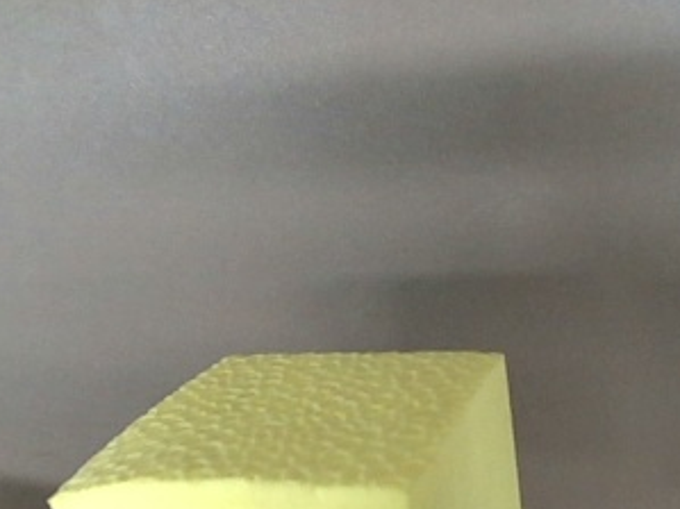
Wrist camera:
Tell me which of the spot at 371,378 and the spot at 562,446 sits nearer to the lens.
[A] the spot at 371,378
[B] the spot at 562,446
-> [A]
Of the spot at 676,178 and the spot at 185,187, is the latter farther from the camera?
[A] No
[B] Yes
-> [B]
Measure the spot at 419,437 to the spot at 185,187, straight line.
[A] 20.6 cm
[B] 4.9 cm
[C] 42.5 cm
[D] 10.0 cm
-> [A]
